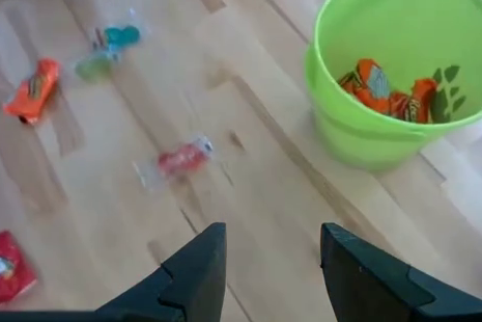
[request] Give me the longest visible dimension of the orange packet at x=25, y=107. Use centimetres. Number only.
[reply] 7.4
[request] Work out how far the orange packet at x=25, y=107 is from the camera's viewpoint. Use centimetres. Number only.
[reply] 35.4
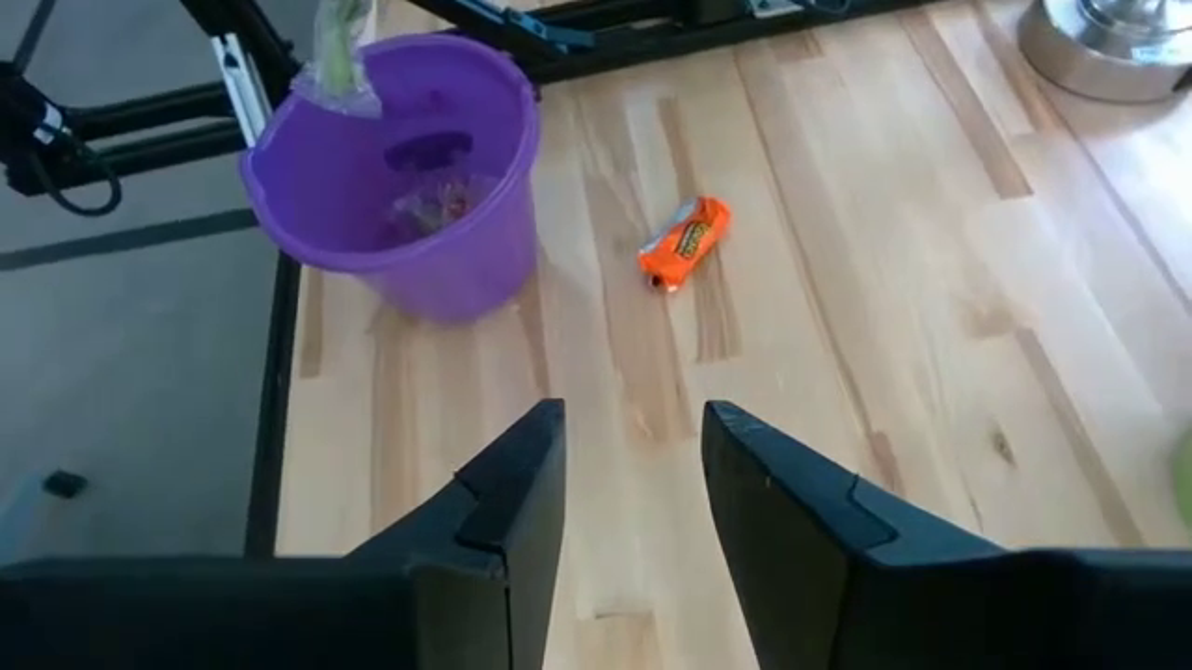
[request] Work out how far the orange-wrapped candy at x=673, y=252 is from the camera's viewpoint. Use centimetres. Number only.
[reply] 41.7
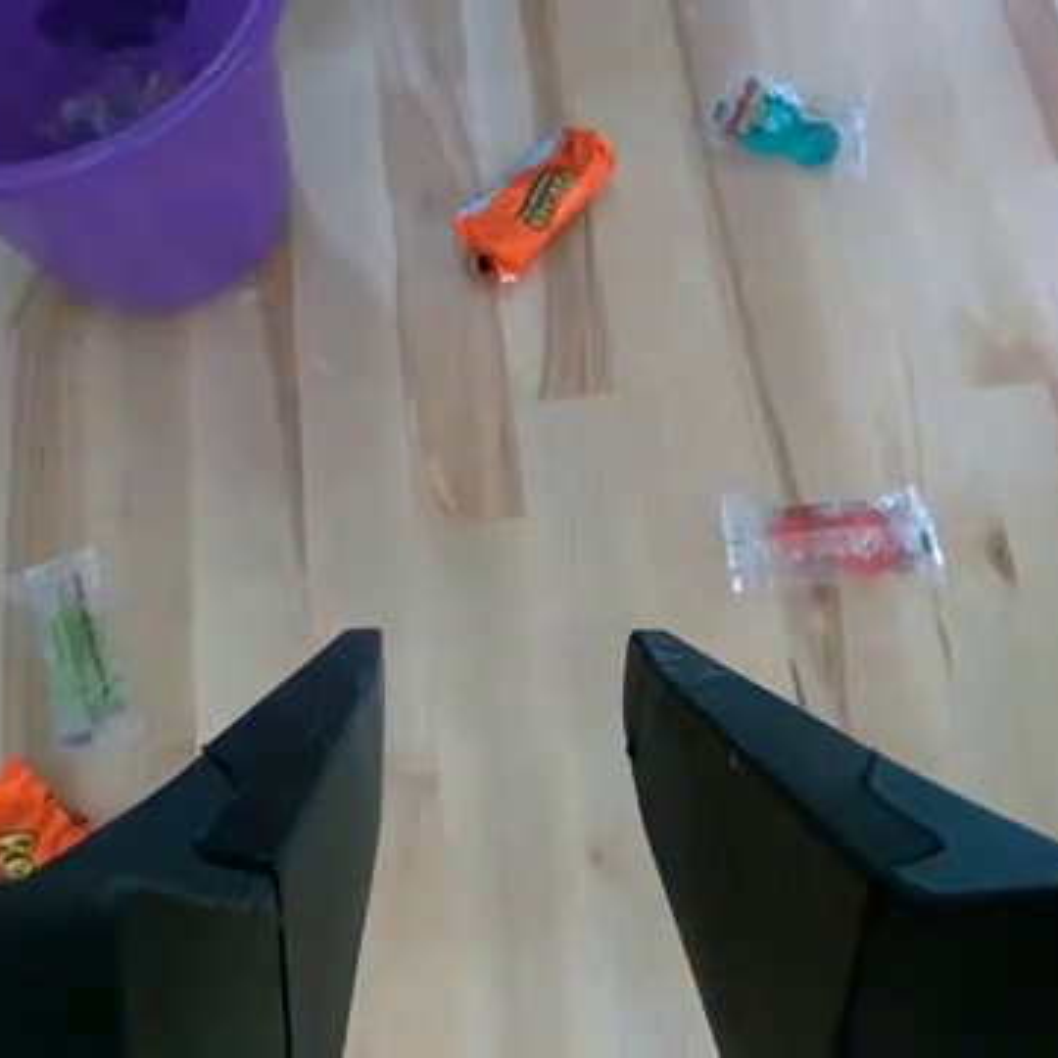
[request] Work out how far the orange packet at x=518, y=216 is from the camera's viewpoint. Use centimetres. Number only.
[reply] 39.7
